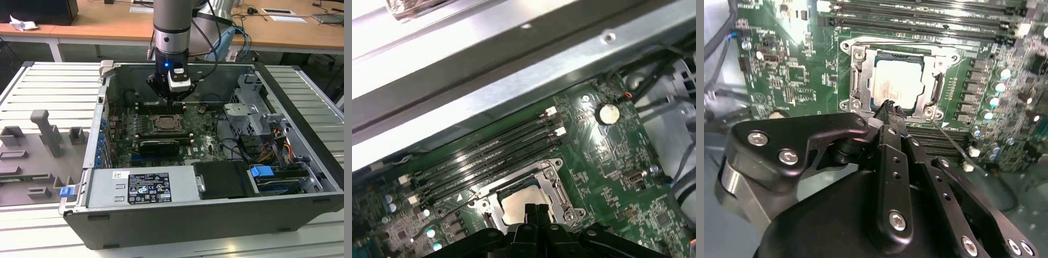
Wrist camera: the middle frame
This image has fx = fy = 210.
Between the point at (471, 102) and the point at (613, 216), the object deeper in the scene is the point at (613, 216).
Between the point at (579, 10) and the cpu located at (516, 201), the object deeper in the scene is the cpu located at (516, 201).
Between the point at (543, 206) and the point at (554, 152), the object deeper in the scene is the point at (554, 152).
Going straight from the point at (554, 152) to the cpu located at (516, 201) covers 6.0 cm.
